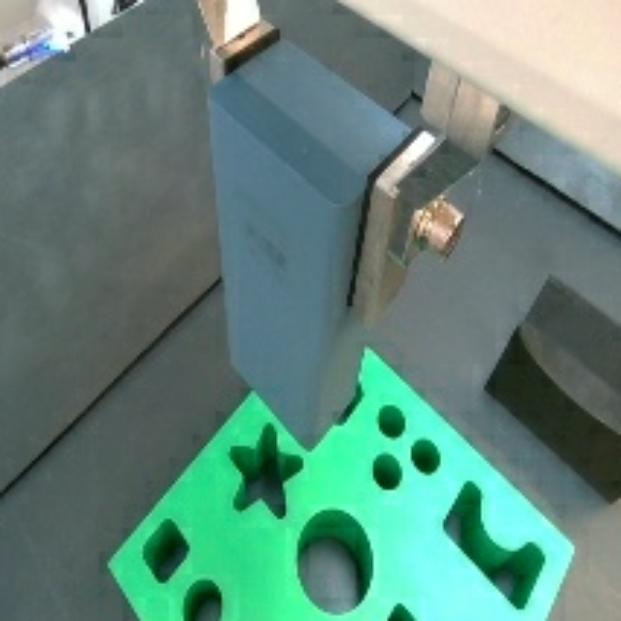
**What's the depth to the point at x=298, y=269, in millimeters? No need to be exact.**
Around 129 mm.

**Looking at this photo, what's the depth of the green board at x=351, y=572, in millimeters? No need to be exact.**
Roughly 357 mm.

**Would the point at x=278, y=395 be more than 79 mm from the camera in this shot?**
yes

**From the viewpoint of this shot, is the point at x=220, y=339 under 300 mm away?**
no

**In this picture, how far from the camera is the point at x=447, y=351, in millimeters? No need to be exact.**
Approximately 458 mm.

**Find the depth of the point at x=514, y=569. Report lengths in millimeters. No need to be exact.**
The camera is 355 mm from the point at x=514, y=569.

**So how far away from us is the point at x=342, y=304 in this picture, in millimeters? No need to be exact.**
About 135 mm from the camera.

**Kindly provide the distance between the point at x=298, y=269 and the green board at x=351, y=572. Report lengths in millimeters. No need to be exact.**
Around 282 mm, point to point.

